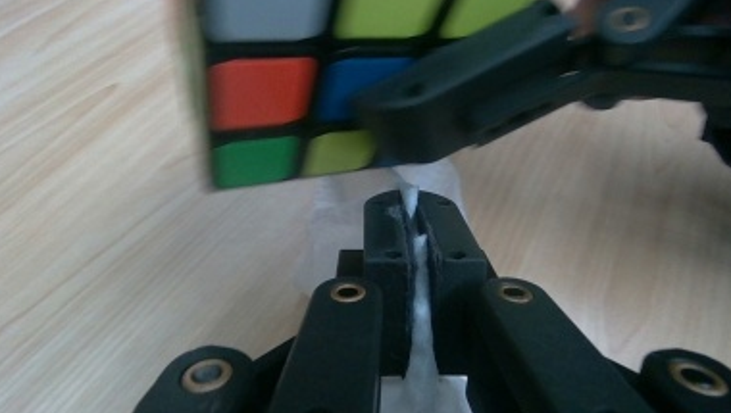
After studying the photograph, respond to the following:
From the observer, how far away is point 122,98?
21.9 cm

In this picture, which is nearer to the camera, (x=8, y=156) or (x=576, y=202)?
(x=8, y=156)

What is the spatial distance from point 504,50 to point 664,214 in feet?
0.773

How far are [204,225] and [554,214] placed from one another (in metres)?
0.180

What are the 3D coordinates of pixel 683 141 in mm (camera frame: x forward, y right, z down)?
(273, 210, -43)

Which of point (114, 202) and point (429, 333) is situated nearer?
point (429, 333)

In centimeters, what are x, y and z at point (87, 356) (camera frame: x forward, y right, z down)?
(15.7, -10.5, 5.7)

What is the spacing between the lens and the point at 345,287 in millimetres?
82

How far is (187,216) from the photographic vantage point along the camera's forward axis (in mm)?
192

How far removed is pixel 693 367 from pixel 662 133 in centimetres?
26.6

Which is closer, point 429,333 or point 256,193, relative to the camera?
point 429,333

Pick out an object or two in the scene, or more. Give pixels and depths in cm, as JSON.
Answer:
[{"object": "white tissue", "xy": [426, 319], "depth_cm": 9.3}]

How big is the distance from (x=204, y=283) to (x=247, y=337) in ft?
0.098

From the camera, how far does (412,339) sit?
0.303 feet

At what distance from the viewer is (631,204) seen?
238 millimetres

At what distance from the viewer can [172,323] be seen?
16.7 centimetres

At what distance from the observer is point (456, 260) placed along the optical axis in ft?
0.281

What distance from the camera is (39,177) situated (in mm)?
190
